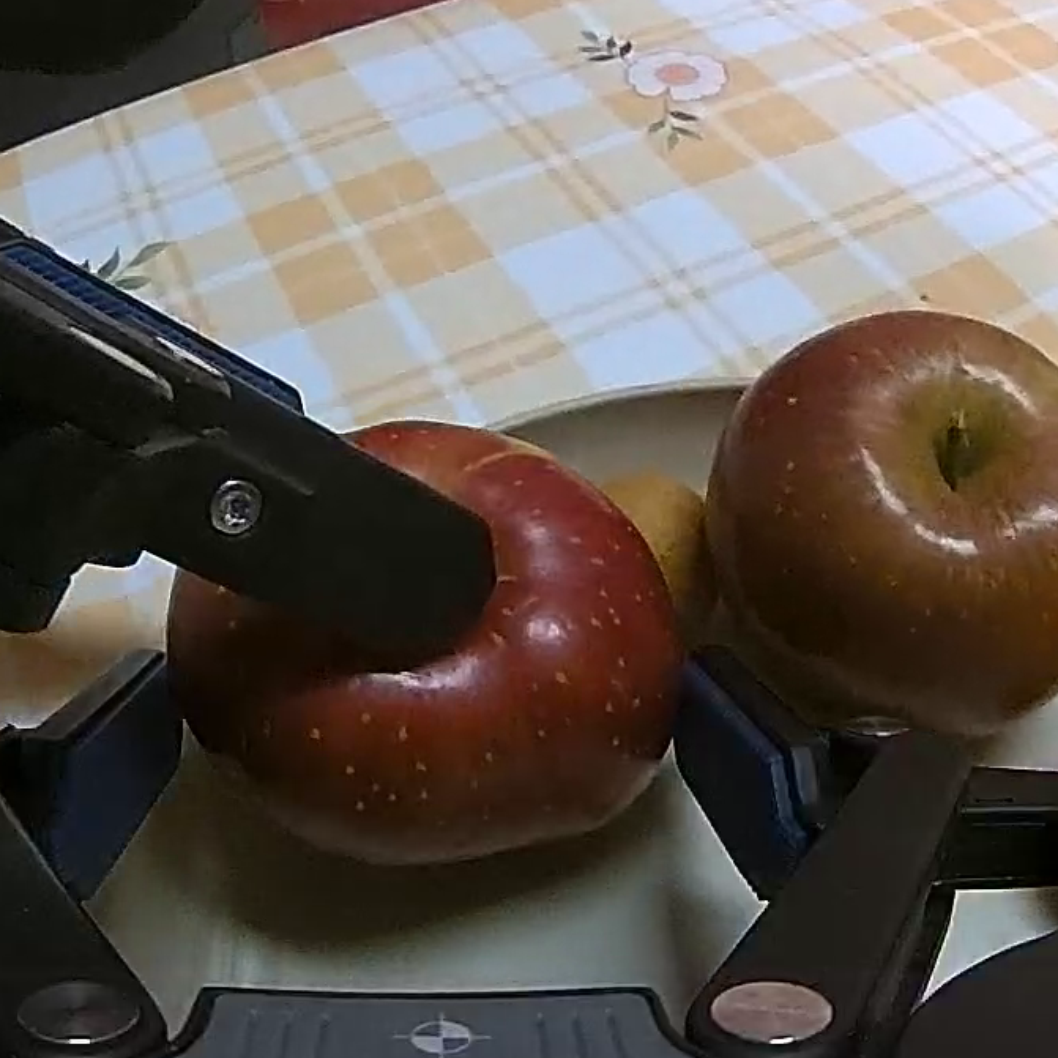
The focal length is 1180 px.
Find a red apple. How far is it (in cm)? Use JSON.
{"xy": [529, 732], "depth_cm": 12.1}
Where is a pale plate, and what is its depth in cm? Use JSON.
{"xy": [213, 894], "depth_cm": 16.7}
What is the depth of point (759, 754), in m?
0.106
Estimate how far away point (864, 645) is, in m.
0.148
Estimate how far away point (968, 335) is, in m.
0.158
